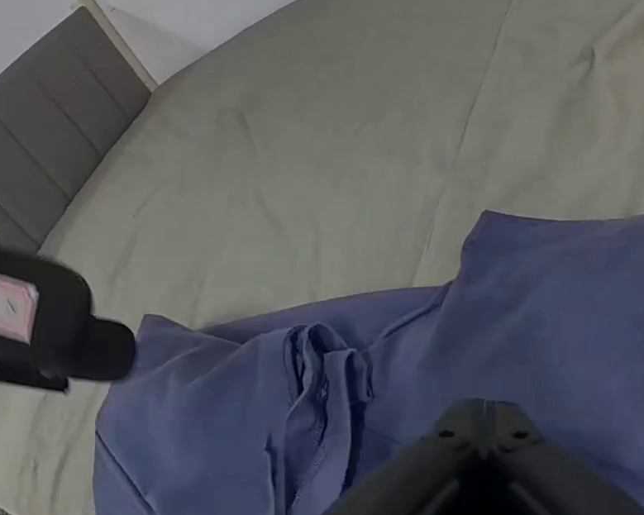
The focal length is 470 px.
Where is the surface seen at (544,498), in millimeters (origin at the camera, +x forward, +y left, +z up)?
(67, -34, -42)

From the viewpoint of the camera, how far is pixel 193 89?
0.997 metres

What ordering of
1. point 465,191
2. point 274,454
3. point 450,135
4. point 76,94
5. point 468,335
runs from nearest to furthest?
point 468,335, point 274,454, point 465,191, point 450,135, point 76,94

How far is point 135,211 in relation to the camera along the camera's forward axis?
2.184ft

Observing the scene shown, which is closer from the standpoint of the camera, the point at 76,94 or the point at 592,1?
the point at 592,1

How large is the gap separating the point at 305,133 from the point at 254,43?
0.606 metres

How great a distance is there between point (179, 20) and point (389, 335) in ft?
4.272

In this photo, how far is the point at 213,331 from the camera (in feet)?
1.169

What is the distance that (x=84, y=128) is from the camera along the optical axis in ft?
3.809

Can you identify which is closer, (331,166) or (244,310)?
(244,310)

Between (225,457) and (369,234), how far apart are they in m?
0.174

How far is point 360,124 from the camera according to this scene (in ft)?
1.440

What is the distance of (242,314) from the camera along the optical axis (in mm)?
360

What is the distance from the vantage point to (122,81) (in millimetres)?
1291

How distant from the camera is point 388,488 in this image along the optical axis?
7.7 cm

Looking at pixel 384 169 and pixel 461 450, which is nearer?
pixel 461 450

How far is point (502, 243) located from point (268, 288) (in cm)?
18.9

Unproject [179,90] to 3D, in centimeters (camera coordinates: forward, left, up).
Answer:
(109.4, 36.5, 38.7)

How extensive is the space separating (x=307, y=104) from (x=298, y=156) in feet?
0.369

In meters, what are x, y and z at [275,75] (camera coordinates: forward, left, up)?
(0.700, 0.083, 0.274)

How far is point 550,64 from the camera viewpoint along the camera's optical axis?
1.095ft

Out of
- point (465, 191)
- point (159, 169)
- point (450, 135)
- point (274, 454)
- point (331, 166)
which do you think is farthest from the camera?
point (159, 169)

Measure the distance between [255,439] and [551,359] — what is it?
6.42 inches
